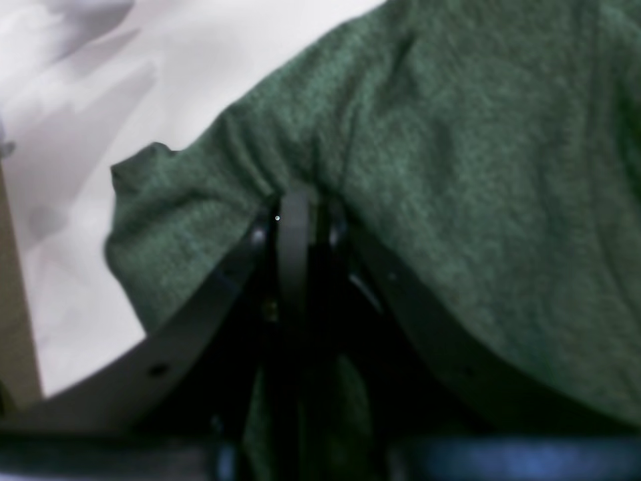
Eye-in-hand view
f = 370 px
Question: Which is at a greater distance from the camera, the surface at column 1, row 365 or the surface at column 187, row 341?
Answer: I think the surface at column 1, row 365.

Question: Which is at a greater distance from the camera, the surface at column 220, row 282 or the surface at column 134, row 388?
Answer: I think the surface at column 220, row 282.

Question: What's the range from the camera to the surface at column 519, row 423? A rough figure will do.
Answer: 0.05 meters.

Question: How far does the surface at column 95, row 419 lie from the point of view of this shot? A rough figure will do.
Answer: 0.05 meters or so.

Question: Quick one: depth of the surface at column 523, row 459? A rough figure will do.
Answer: 0.04 meters.

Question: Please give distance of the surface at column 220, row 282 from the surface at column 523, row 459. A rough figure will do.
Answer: 0.06 meters

